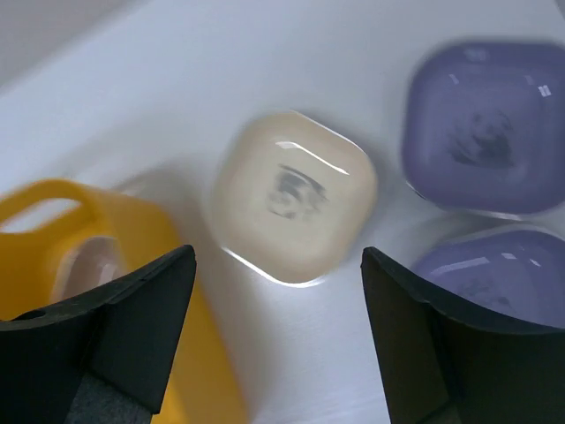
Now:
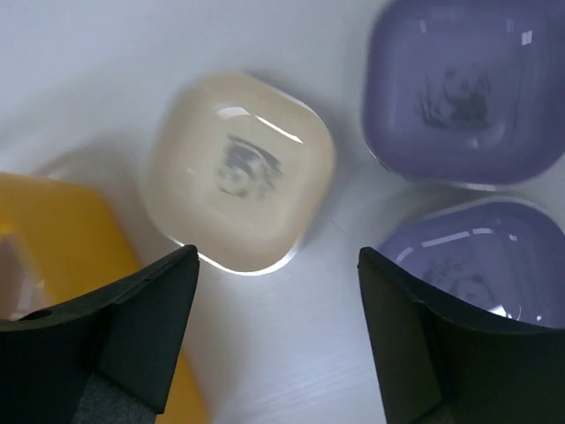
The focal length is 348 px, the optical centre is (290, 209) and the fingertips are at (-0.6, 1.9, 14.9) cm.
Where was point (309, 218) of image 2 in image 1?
[350, 239]
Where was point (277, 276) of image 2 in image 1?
[320, 290]
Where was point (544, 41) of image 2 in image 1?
[559, 94]
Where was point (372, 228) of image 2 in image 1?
[408, 249]
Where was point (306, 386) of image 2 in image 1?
[340, 396]
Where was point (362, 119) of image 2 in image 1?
[401, 154]
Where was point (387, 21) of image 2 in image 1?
[425, 74]
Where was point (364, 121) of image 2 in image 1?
[402, 156]
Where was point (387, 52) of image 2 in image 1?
[424, 99]
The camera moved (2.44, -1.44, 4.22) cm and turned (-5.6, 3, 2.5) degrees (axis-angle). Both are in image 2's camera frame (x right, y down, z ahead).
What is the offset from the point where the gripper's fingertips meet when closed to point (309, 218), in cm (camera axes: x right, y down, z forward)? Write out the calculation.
Match in image 1: (350, 239)
Lens distortion: small
Without the rotation = (350, 239) rotated by (5.6, -3, -2.5) degrees = (332, 203)
Shift in x = 332 - 309 = 23 px
Pixels from centre = 332 - 290 = 42 px
Depth = (focal length * move right - pixels from centre * move ahead) / shift = (348 * 2.44 - 42 * 4.22) / 23 = (849.12 - 177.24) / 23 = 671.88 / 23 = 29.2 cm
Right of the camera = (x - centre x) * depth / focal length = (309 - 290) * 29.2 / 348 = 1.6 cm
Down from the camera = (y - centre y) * depth / focal length = (218 - 209) * 29.2 / 348 = 0.8 cm
From the fingertips = (right, down, depth) - fingertips = (1.6, 0.8, 29.2) - (-0.6, 1.9, 14.9) = (2.2, -1.1, 14.3) cm
Between the fingers? no
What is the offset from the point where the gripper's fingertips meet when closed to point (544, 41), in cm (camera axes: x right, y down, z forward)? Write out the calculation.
Match in image 1: (559, 94)
Lens distortion: small
Without the rotation = (559, 94) rotated by (5.6, -3, -2.5) degrees = (535, 49)
Shift in x = 535 - 544 = -9 px, too small to triangulate
Depth ≈ 24.7 cm
Right of the camera ≈ 18.3 cm
Down from the camera ≈ -12.1 cm
From the fingertips = (right, down, depth) - fingertips = (18.3, -12.1, 24.7) - (-0.6, 1.9, 14.9) = (18.9, -14.0, 9.8) cm
Between the fingers? no
